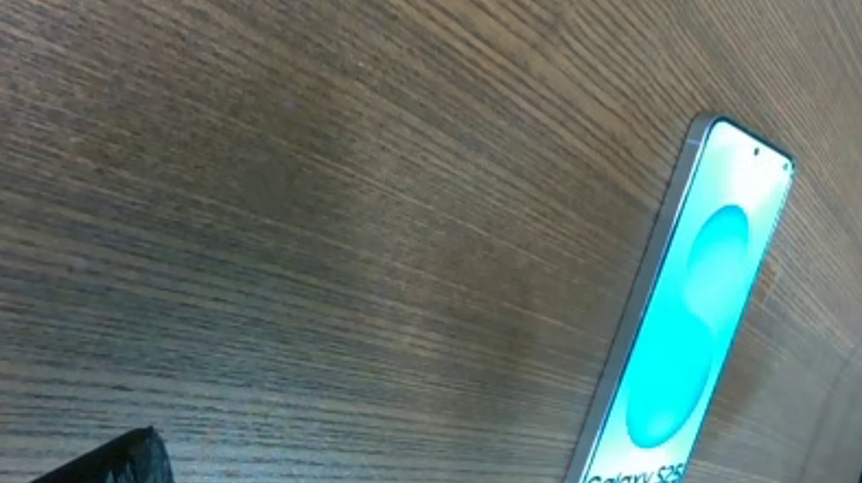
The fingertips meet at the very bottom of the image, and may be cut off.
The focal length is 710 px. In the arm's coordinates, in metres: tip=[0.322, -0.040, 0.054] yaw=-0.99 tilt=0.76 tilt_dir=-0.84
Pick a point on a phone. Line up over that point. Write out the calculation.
Phone: pixel (731, 180)
Where the gripper would land: (276, 292)
Error right in the picture ≈ 0.163 m
Error up in the picture ≈ -0.007 m, after correcting for the viewing angle (in raw pixels, the point is above the landing spot)
Picture right, in the arm's axes = (cos(yaw), sin(yaw)) = (cos(-0.99), sin(-0.99)) = (0.549, -0.836)
Picture up, in the arm's axes = (-sin(yaw), cos(yaw)) = (0.836, 0.549)
Move = error right * picture right + error up * picture up = 0.163 * (0.549, -0.836) + (-0.007) * (0.836, 0.549) = (0.084, -0.140) m
New position = tip + move = (0.322, -0.040) + (0.084, -0.140) = (0.406, -0.180) m
Length of the move = sqrt(0.084^2 + (-0.140)^2) = 0.163 m
Lined up before moving (within 0.02 m)? 0.163 >= 0.02, so no
